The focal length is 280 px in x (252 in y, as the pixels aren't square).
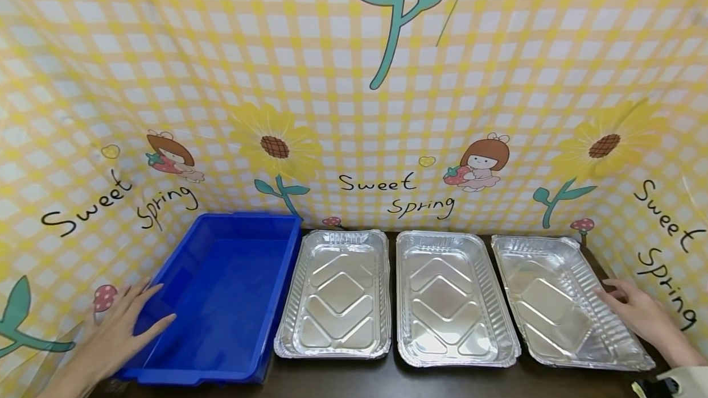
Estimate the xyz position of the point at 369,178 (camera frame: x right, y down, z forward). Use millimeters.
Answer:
(31, -47, 567)

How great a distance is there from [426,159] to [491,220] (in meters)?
0.292

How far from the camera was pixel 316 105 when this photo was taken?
44.0cm

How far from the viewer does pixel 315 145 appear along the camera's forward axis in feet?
1.650

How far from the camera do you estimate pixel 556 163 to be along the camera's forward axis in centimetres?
53.5

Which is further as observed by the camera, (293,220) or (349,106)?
(293,220)

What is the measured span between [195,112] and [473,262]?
68.5 cm

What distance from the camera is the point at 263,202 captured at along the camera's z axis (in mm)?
682

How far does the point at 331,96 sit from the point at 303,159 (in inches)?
6.38

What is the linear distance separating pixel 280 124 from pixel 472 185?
0.417m

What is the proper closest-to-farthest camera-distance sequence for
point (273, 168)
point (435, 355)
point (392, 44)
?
point (392, 44) → point (435, 355) → point (273, 168)

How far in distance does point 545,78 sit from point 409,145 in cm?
23.7

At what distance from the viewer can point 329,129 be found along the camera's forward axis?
473mm

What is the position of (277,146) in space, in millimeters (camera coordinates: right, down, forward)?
(-144, -111, 529)

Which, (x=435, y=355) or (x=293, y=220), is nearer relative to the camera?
(x=435, y=355)

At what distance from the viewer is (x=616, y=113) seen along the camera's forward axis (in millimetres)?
451

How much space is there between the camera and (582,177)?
0.562 m

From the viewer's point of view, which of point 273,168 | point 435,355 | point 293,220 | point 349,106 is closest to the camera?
point 349,106

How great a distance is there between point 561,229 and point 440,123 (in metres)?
0.506

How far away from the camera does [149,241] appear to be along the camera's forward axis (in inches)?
24.26

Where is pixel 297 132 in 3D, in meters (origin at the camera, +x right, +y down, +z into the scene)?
(-0.098, -0.129, 0.487)

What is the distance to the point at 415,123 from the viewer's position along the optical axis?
465 millimetres

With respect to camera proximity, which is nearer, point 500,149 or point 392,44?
point 392,44
